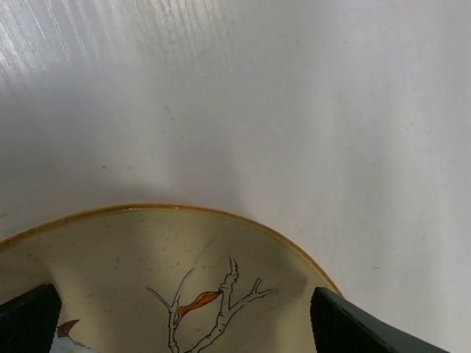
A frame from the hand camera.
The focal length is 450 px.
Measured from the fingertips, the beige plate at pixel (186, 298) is 15 millimetres away.
